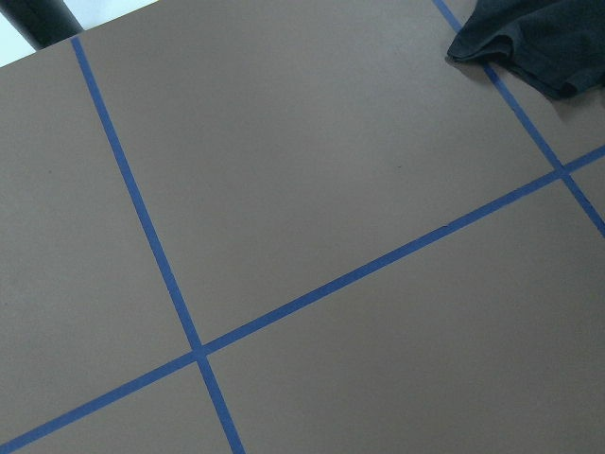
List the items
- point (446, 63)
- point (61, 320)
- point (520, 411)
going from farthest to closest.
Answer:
point (446, 63)
point (61, 320)
point (520, 411)

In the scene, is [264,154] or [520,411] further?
[264,154]

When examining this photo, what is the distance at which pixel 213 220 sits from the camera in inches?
17.62

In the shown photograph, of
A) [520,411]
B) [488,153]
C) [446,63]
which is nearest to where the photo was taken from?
[520,411]

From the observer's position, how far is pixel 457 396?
1.287 feet

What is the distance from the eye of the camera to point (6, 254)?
446 mm

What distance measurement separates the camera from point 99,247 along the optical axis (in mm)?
444

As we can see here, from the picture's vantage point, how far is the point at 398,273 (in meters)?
0.42

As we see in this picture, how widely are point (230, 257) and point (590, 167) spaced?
0.38 meters

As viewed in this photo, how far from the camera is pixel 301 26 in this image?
509 mm

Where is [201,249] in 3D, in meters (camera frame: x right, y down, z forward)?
(-0.101, 0.020, 0.440)

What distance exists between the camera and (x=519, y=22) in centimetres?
47.1

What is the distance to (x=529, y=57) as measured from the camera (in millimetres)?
478

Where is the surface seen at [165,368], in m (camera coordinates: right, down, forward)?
(-0.127, 0.129, 0.409)

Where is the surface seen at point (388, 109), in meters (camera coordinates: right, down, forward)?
(0.092, -0.130, 0.475)

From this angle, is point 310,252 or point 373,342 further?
point 310,252

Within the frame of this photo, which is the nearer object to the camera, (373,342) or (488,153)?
(373,342)

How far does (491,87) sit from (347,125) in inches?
6.41

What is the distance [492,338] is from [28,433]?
432mm

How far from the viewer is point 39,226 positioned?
453 millimetres

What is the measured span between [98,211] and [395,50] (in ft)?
1.20

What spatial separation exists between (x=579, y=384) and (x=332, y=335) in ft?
0.74

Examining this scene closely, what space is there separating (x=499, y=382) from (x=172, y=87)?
1.474ft
